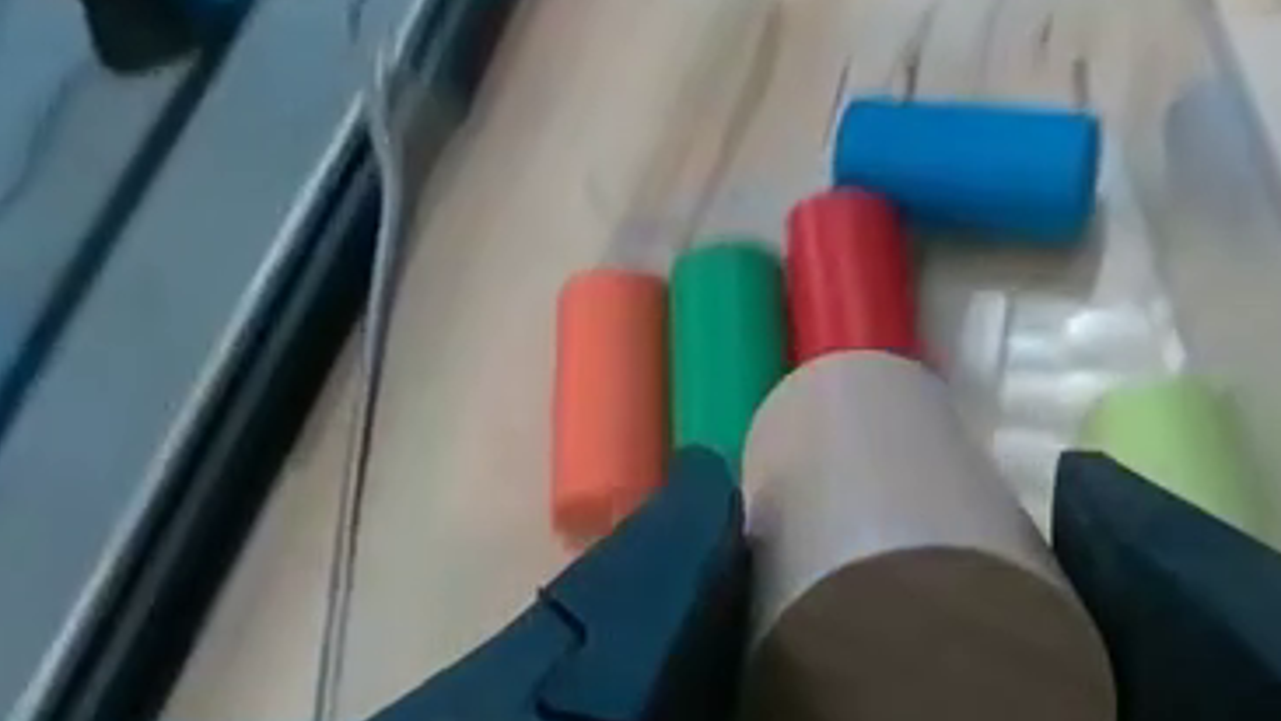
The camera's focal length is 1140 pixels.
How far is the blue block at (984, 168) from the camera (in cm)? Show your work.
Real span ≈ 6.2 cm
Endpoints: (834, 154), (1092, 179)
Span in pixels = √((1092 − 834)² + (179 − 154)²) = 259 px
Distance from the camera = focal length × real span / span in pixels = 1140 × 6.2 / 259 = 27.3 cm
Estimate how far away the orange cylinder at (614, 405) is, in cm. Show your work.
Real span ≈ 2.7 cm
Endpoints: (554, 405), (666, 405)
Span in pixels = 666 − 554 = 112 px
Distance from the camera = focal length × real span / span in pixels = 1140 × 2.7 / 112 = 27.5 cm
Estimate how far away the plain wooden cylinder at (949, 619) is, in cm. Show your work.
Real span ≈ 2.5 cm
Endpoints: (753, 614), (1089, 623)
Span in pixels = √((1089 − 753)² + (623 − 614)²) = 336 px
Distance from the camera = focal length × real span / span in pixels = 1140 × 2.5 / 336 = 8.5 cm
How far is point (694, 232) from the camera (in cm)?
32.3
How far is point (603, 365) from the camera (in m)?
0.266
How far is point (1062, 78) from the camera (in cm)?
31.5
